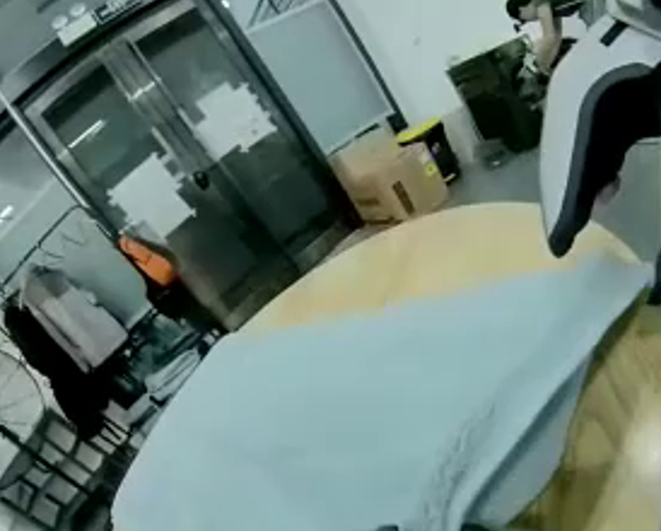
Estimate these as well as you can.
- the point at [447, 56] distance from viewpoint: 10.4 ft
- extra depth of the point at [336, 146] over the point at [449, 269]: 9.7 ft
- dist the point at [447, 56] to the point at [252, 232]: 7.7 ft
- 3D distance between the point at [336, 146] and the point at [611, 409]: 11.0 ft
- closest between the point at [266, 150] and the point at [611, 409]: the point at [611, 409]
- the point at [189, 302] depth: 9.8 ft
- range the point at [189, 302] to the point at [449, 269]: 9.6 ft
